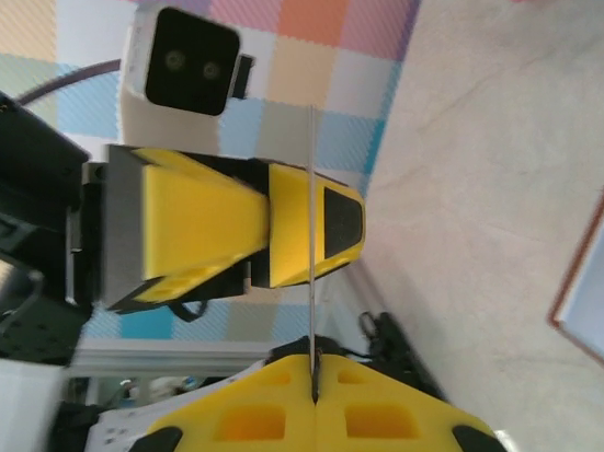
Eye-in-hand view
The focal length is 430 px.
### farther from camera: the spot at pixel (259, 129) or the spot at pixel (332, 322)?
the spot at pixel (332, 322)

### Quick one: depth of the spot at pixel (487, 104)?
15.2 inches

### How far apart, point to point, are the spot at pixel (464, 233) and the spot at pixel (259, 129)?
13.1 inches

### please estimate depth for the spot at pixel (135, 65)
7.1 inches

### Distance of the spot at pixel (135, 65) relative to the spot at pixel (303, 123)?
17.9 inches

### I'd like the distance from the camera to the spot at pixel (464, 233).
15.9 inches

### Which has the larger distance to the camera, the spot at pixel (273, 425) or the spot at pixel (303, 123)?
the spot at pixel (303, 123)

